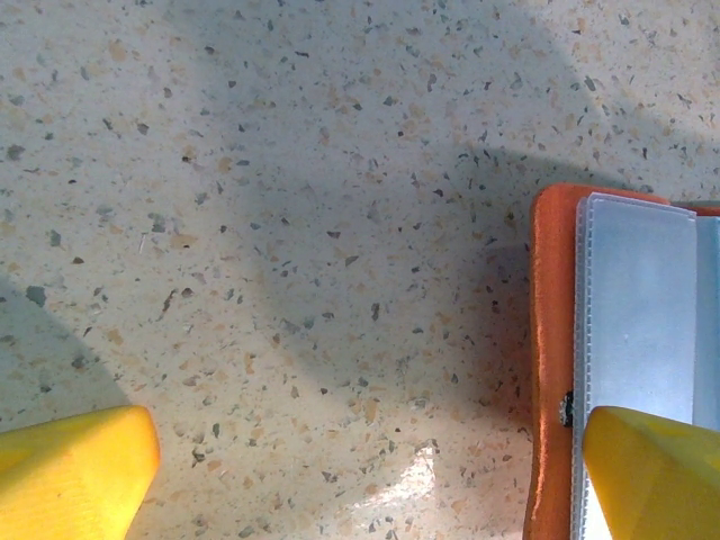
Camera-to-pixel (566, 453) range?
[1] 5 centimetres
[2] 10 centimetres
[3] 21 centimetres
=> 2
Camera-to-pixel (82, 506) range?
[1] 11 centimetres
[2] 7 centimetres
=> 2
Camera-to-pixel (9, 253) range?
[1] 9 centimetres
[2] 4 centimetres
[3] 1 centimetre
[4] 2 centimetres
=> 1
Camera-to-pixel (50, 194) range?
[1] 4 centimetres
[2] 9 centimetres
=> 2
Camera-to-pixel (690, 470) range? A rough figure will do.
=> 7 centimetres
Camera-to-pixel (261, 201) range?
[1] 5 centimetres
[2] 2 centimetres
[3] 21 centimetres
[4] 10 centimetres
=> 4
